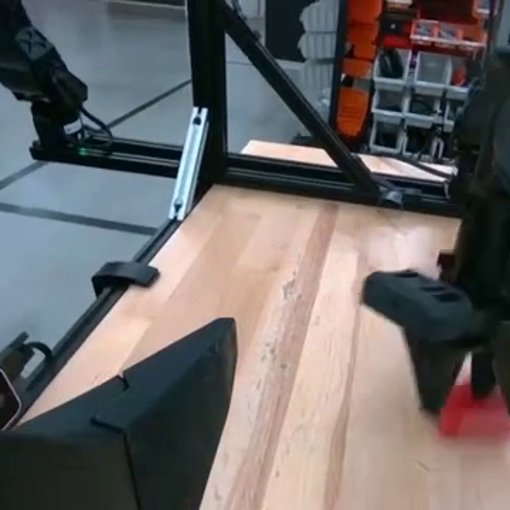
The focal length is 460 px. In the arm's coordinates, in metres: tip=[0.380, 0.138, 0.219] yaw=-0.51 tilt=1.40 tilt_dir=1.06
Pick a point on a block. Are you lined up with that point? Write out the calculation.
Block: pixel (479, 411)
Spot straight below the gripper: below the image
Gap right in the image ≈ 0.113 m
Gap up in the image ≈ 0.144 m
Image right, in the arm's axes = (cos(yaw), sin(yaw)) = (cos(-0.51), sin(-0.51)) = (0.873, -0.488)
Image up, in the arm's axes = (-sin(yaw), cos(yaw)) = (0.488, 0.873)
Move = gap right × image right + gap up × image up = 0.113 × (0.873, -0.488) + 0.144 × (0.488, 0.873) = (0.169, 0.071) m
New position = tip + move = (0.380, 0.138) + (0.169, 0.071) = (0.549, 0.209) m
Length of the move = √(0.169² + 0.071²) = 0.183 m
Lined up (within 0.02 m)? 0.183 ≥ 0.02, so no
